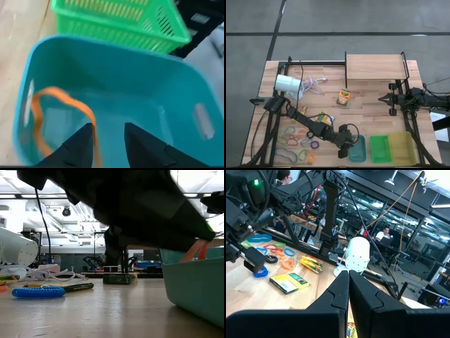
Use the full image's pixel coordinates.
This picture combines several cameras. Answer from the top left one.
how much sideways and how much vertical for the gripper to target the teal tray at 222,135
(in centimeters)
right: 8.7 cm, down: 1.5 cm
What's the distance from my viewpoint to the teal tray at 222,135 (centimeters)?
approx. 13.1 cm
